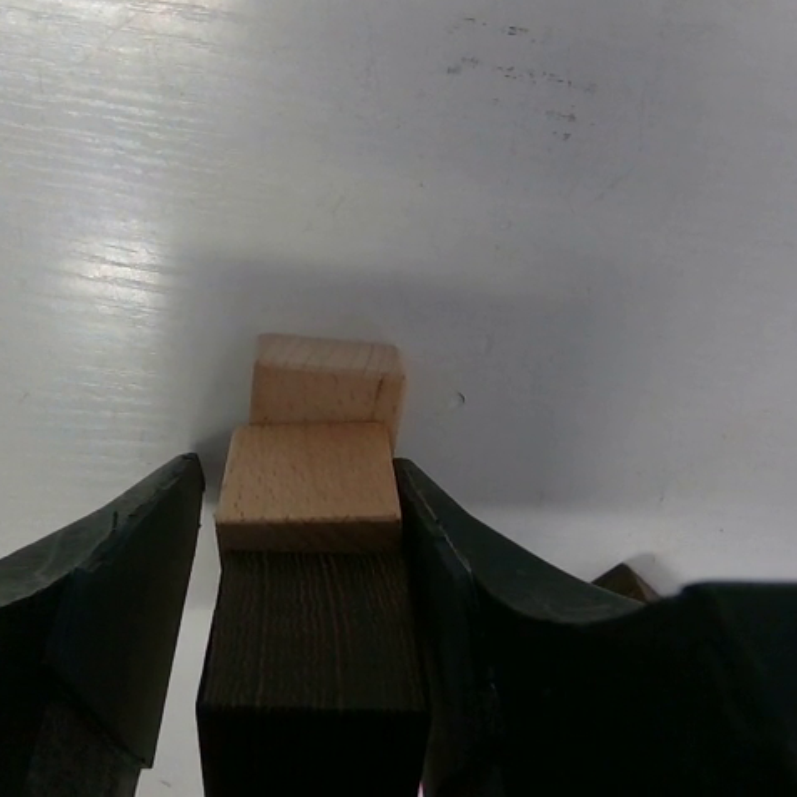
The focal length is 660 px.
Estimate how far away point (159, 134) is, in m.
0.119
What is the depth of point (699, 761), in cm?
3.4
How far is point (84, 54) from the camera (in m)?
0.112
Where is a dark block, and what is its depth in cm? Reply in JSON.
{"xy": [311, 692], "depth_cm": 8.6}
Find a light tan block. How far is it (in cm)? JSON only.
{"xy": [308, 487], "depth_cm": 11.6}
